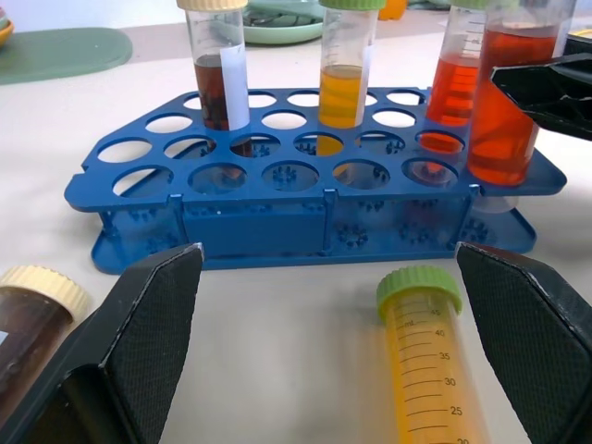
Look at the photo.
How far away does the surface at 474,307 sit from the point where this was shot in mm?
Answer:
93 mm
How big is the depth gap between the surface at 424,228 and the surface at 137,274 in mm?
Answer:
132 mm
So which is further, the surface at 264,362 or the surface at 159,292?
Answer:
the surface at 264,362
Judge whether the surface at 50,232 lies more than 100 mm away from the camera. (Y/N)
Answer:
Y
